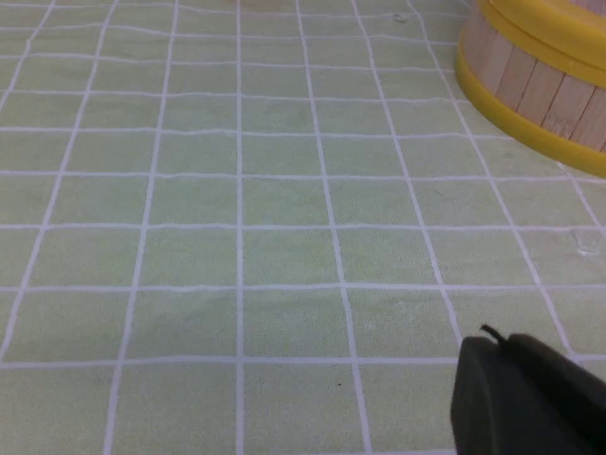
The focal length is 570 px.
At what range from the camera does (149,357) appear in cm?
22.7

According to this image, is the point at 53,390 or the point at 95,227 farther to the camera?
the point at 95,227

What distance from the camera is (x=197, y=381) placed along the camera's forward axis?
222 mm

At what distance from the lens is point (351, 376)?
0.232m

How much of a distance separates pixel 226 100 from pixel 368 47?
134 mm

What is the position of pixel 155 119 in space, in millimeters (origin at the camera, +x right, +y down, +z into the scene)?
(-90, -66, 346)

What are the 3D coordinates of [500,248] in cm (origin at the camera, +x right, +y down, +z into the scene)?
(10.0, 1.1, 29.6)

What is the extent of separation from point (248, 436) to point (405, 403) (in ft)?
0.207

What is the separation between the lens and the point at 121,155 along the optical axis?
1.043 feet

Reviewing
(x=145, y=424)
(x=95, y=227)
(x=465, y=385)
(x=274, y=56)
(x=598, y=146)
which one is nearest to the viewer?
(x=465, y=385)

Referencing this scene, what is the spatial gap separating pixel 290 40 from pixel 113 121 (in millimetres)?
164

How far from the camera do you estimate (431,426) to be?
22.0cm

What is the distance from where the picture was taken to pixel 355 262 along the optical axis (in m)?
0.278

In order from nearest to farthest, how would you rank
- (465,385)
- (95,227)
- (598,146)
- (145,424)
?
1. (465,385)
2. (145,424)
3. (95,227)
4. (598,146)

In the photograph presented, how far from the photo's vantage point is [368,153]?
343 mm

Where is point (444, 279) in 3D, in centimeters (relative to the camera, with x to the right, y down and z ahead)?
(6.7, 2.5, 27.6)

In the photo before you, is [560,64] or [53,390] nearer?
[53,390]

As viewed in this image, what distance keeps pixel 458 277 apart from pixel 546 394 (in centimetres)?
18.6

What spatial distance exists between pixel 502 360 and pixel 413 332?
0.487 ft

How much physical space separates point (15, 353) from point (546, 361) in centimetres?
19.8

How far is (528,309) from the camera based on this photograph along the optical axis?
10.56 inches

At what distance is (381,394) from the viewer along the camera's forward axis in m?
0.228

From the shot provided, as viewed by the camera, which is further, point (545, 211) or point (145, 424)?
point (545, 211)
